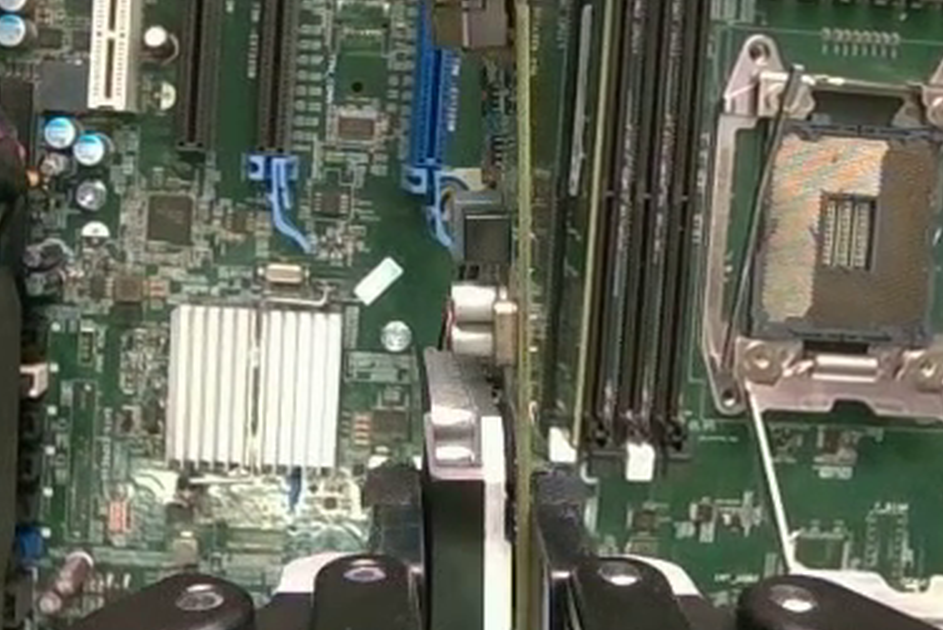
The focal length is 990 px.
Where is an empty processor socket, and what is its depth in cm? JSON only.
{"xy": [841, 234], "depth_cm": 27.0}
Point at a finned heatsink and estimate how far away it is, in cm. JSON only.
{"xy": [252, 390], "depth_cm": 25.9}
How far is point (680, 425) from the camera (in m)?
0.262
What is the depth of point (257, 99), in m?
0.260
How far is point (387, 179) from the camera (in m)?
0.264
